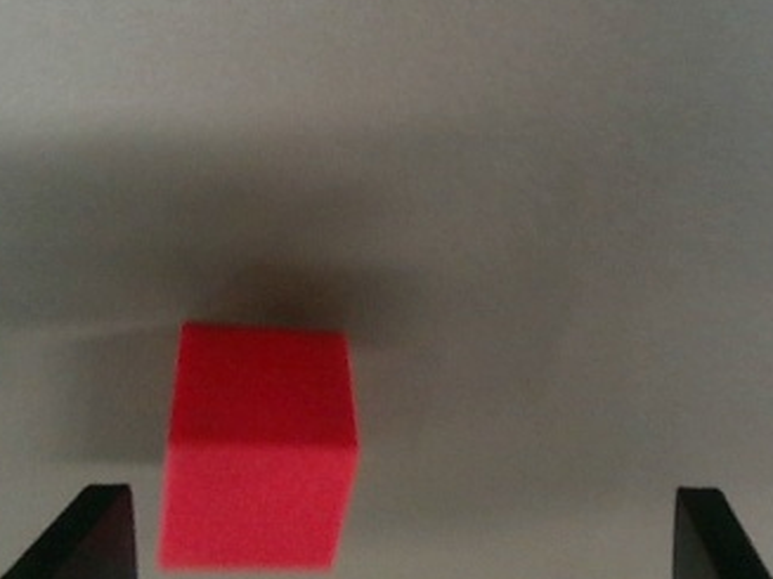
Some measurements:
### Please tell me the depth of the red cube as seen from the camera. (in meters) Reply in plain English.
Along the camera's viewing axis, the red cube is 0.164 m out.

### Would you mind estimating how wide the red cube is (meters)? Reply in plain English.
The true width of the red cube is 0.034 m.

